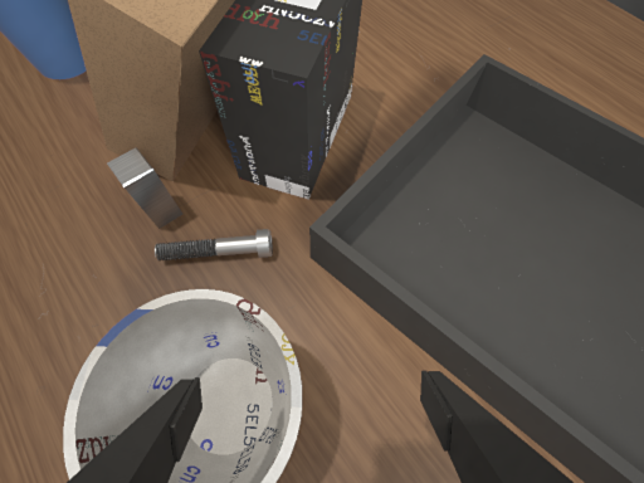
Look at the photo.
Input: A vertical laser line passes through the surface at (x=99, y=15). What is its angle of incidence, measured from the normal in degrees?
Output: about 90 deg
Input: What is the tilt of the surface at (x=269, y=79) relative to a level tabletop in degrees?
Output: about 90 deg
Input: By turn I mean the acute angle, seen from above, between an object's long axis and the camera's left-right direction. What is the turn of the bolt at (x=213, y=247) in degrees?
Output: about 6 deg
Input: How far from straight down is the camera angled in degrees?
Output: about 25 deg
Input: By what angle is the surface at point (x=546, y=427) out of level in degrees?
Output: about 90 deg
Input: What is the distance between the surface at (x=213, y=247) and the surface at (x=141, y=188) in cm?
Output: about 5 cm
